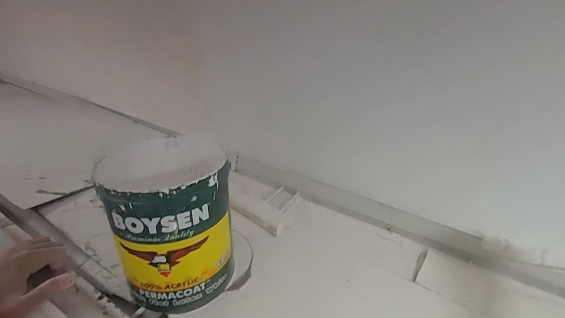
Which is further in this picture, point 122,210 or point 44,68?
point 44,68

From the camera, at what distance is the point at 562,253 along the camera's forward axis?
0.483 metres

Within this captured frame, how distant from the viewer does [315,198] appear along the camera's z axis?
70.4 cm

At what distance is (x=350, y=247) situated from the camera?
1.861ft

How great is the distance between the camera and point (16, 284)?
33.6 cm

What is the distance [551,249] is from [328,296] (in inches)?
14.83

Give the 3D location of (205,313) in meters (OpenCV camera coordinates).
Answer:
(-0.108, 0.216, 0.408)

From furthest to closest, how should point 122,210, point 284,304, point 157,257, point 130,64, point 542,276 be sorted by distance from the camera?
point 130,64, point 542,276, point 284,304, point 157,257, point 122,210

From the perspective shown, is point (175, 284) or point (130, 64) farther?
point (130, 64)

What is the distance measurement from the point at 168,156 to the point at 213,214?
15.6cm

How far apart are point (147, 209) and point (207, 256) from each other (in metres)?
0.114

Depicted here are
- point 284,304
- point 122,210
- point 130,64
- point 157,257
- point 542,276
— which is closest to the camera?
point 122,210

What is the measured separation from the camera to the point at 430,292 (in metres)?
0.489

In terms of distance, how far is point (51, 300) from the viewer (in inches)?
14.00

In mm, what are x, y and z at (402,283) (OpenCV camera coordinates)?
(200, 208, 497)

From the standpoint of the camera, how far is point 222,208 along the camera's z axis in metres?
0.397

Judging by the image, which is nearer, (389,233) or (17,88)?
(389,233)

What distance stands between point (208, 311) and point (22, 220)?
408 millimetres

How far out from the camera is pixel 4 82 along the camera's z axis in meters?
1.002

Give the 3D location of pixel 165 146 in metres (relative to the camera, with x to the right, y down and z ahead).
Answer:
(-0.185, -0.019, 0.458)

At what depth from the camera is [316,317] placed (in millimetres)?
416

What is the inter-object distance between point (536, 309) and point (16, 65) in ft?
4.732

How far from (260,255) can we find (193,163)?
197mm
